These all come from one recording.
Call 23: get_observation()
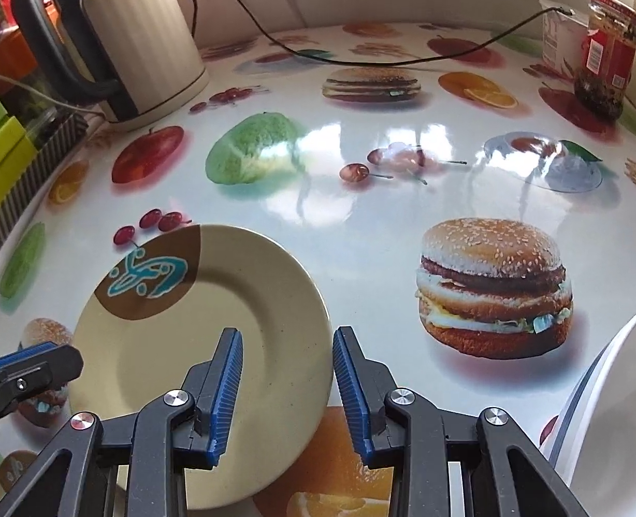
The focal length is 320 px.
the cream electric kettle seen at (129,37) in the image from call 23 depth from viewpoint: 0.219 metres
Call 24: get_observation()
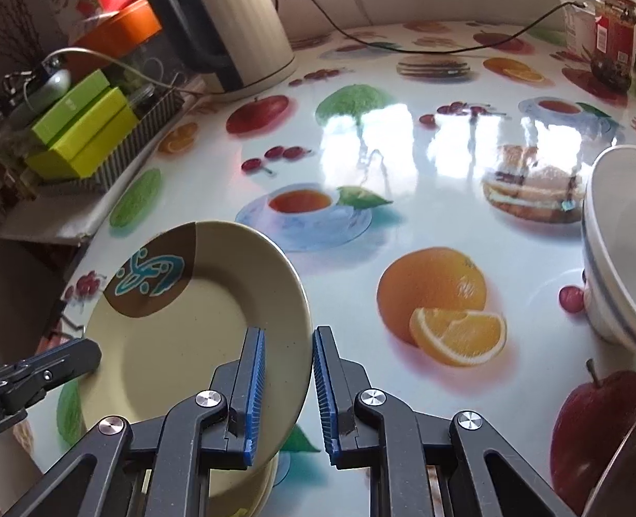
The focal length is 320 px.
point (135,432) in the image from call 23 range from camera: 0.059 metres
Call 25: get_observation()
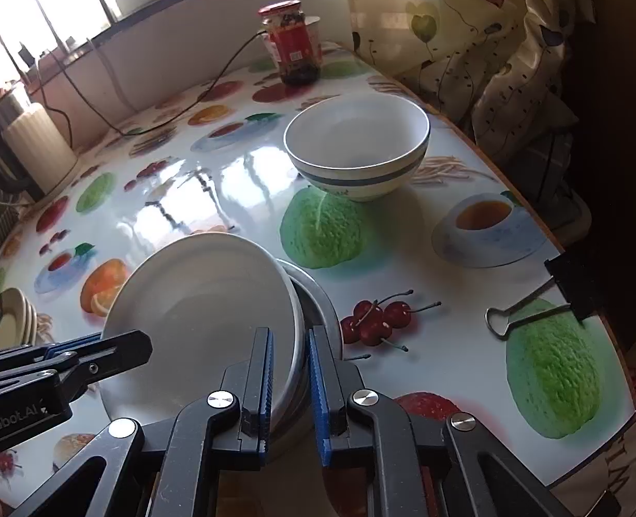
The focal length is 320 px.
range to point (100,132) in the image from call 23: 0.327 metres
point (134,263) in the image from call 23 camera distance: 0.166 metres
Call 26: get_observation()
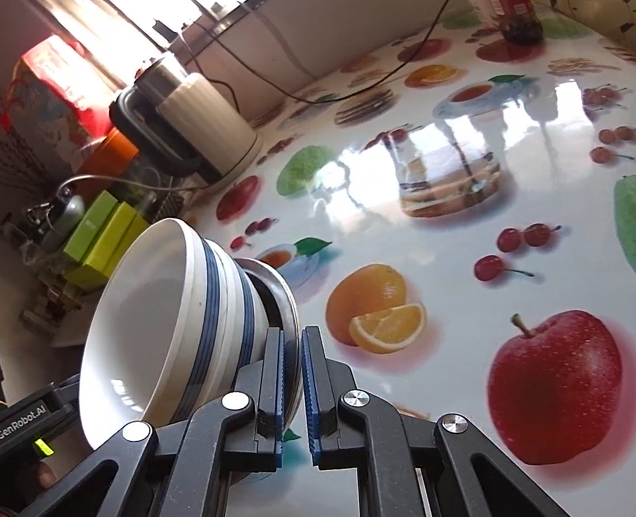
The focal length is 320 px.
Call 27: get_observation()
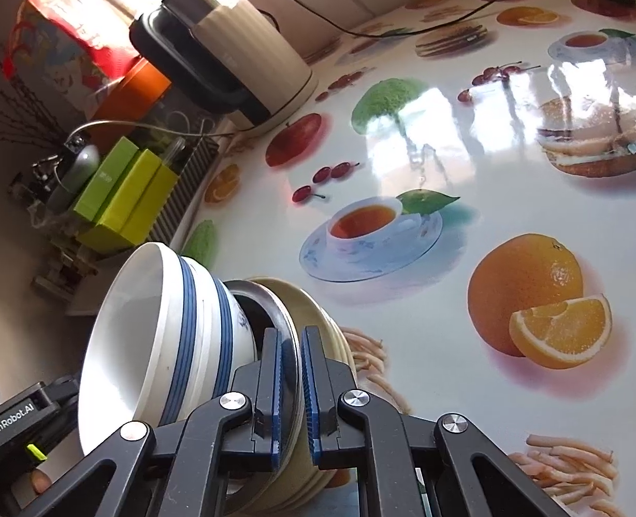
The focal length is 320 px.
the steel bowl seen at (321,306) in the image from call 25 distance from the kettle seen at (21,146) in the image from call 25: 0.597 metres
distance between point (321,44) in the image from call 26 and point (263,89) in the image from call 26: 0.160 metres
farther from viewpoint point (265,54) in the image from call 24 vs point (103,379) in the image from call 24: Point (265,54) in the image from call 24
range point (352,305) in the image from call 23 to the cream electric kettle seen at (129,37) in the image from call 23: 0.323 metres
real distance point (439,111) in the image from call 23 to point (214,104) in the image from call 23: 0.220 metres
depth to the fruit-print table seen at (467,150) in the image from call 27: 0.197 metres
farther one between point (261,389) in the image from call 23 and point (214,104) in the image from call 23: Point (214,104) in the image from call 23
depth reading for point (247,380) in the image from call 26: 0.090 metres
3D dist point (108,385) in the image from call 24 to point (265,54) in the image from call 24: 0.413 metres
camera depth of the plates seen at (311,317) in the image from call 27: 0.161 metres
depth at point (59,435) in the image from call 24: 0.177 metres
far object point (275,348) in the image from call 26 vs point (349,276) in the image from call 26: Point (349,276) in the image from call 26
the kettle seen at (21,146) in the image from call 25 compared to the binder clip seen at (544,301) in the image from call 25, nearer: The binder clip
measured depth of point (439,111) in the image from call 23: 0.231 metres
